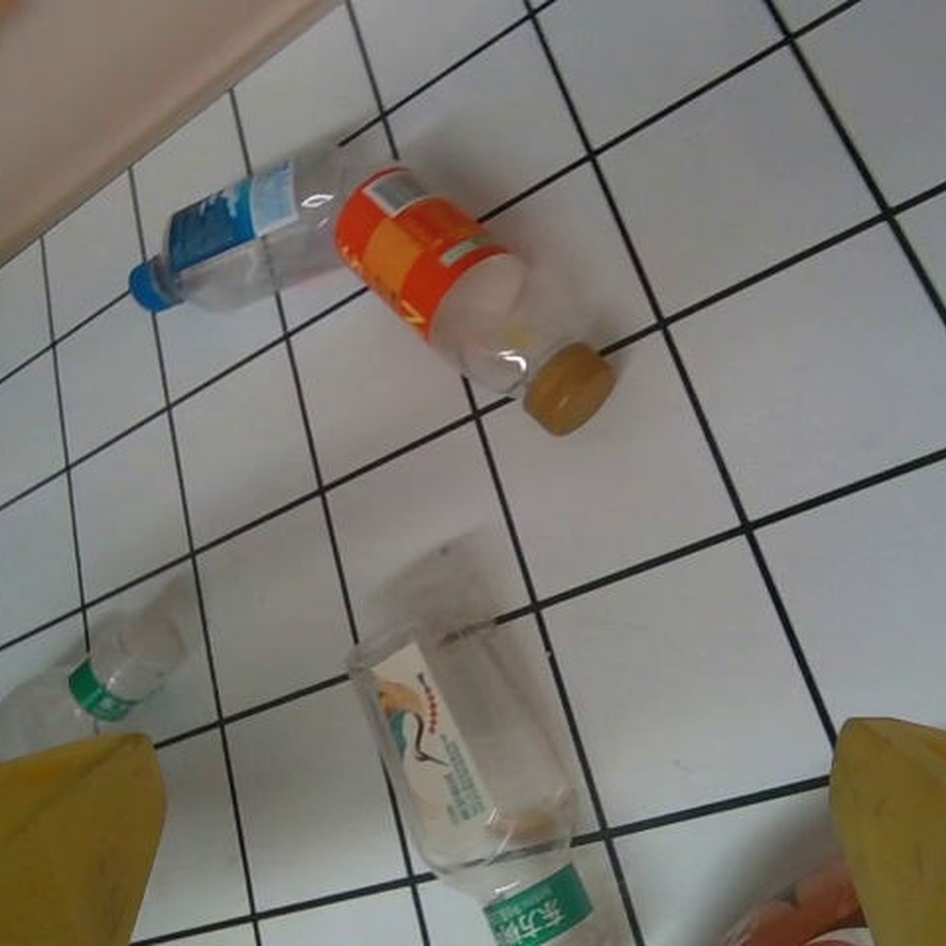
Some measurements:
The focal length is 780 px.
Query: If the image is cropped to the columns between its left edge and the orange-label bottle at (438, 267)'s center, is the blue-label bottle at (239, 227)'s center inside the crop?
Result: yes
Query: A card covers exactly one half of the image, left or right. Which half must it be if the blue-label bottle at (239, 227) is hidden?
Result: left
